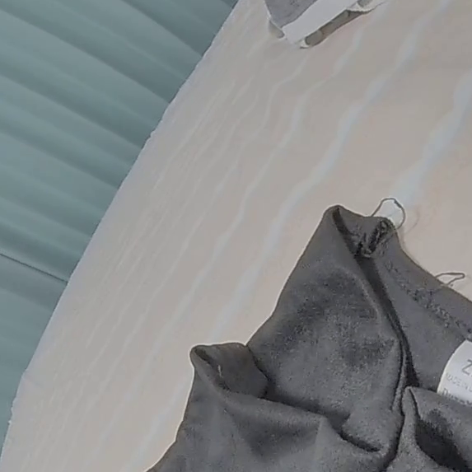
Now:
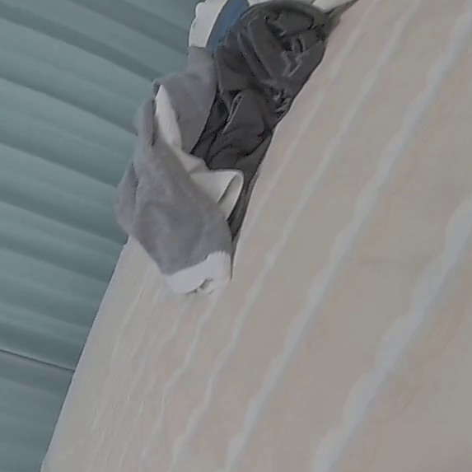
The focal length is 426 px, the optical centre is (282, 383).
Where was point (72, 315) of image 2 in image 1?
[76, 221]
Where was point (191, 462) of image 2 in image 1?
[393, 105]
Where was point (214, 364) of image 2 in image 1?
[412, 27]
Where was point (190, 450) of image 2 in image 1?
[384, 102]
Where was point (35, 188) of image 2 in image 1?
[58, 76]
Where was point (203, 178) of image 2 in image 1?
out of view
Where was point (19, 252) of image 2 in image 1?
[28, 144]
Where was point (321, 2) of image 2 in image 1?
out of view
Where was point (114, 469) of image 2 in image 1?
[171, 262]
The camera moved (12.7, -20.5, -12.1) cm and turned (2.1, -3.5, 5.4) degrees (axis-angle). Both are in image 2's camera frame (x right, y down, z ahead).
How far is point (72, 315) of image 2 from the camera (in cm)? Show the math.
In image 1: (76, 221)
Lens distortion: too large to triangulate
Estimated depth ≈ 165.6 cm
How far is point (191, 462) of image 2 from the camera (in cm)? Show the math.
In image 1: (393, 105)
Lens distortion: too large to triangulate
Estimated depth ≈ 32.0 cm
